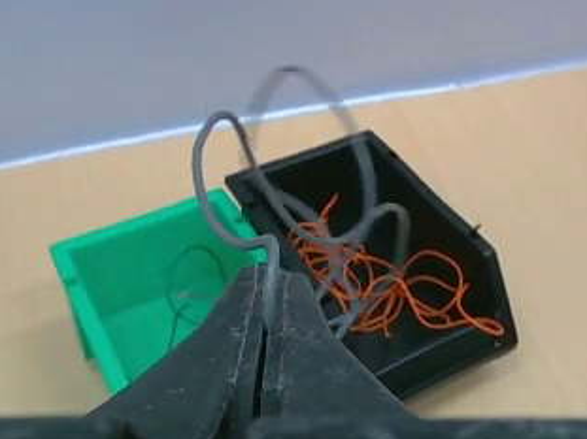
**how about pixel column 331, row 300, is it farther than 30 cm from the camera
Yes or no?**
Yes.

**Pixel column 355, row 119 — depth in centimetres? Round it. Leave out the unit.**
67

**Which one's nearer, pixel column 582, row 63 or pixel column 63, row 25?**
pixel column 63, row 25

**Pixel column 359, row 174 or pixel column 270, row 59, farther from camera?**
pixel column 270, row 59

